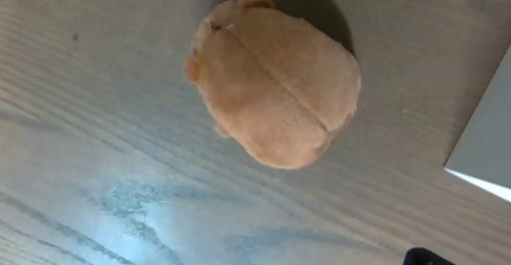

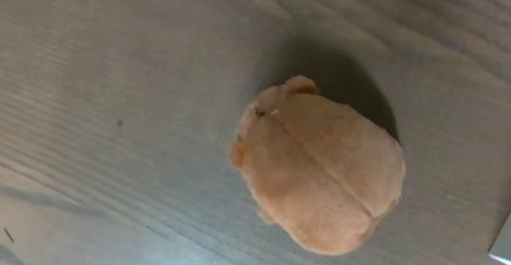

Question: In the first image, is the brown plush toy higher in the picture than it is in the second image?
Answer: Yes.

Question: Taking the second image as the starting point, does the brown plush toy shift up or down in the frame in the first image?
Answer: Up.

